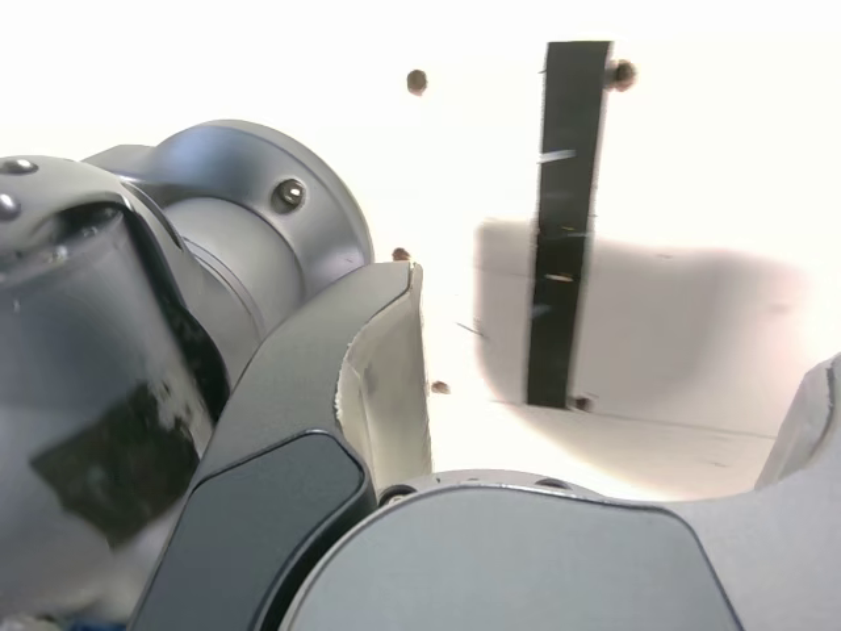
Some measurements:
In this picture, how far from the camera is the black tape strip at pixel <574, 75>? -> Roughly 158 millimetres
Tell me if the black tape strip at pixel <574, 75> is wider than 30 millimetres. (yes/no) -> No
